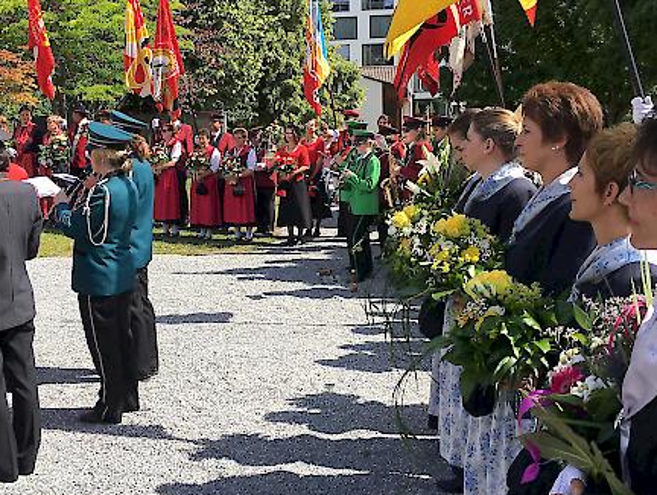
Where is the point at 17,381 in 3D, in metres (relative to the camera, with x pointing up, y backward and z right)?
(-0.81, -5.85, -1.88)

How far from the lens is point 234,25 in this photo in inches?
1382

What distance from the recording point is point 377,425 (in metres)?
6.89

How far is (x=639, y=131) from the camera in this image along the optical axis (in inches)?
88.9

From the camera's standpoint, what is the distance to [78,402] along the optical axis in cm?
747

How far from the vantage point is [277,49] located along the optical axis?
3925cm

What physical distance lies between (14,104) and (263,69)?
13.8 meters

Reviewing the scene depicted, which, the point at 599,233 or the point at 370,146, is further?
the point at 370,146

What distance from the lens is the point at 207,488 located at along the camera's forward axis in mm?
5696

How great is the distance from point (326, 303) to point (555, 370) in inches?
348

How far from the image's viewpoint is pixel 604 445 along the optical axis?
236cm

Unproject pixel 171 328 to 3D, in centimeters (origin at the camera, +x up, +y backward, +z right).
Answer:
(-85, -1024, -165)

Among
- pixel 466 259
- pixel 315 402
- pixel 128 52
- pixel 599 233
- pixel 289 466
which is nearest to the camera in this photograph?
pixel 599 233

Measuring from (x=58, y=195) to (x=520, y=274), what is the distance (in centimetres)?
417

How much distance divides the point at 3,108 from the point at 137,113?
7.19 m

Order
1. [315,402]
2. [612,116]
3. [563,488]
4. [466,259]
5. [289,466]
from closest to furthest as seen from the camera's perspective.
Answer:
1. [563,488]
2. [466,259]
3. [289,466]
4. [315,402]
5. [612,116]

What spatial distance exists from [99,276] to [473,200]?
2.63 metres

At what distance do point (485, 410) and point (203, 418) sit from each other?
3.49 meters

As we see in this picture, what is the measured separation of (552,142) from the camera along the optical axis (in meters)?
4.14

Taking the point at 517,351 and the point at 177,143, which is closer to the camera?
the point at 517,351

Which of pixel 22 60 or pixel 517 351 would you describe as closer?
pixel 517 351

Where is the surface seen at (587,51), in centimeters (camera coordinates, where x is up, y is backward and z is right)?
(419, -2115, 553)

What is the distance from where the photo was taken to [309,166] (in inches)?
690
